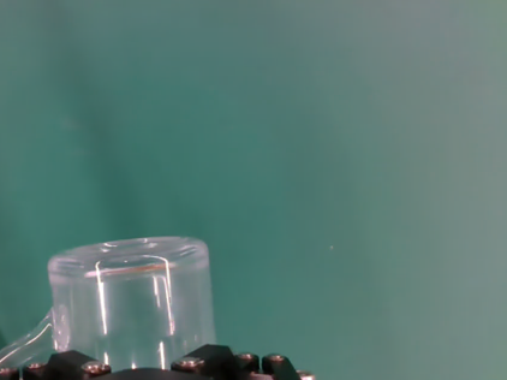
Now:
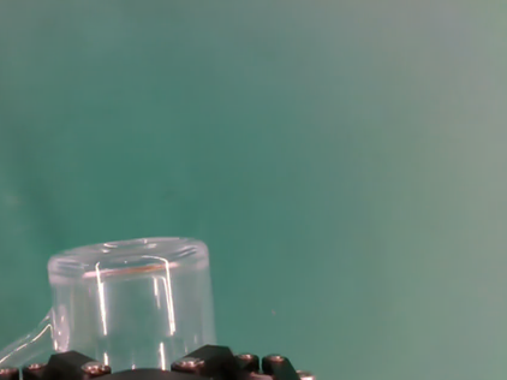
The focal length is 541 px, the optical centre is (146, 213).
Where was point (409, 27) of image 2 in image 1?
out of view
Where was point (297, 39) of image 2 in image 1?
out of view
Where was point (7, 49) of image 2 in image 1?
out of view
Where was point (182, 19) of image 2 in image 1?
out of view
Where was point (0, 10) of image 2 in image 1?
out of view
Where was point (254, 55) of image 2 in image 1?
out of view
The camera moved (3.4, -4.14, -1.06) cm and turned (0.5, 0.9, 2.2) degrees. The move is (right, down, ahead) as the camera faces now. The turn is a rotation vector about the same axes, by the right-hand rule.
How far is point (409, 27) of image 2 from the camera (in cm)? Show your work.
Match in image 1: out of view, so can't triangulate
Estimated depth ~ 38.3 cm
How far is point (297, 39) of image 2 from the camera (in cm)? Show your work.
Match in image 1: out of view, so can't triangulate
Estimated depth ~ 37.1 cm
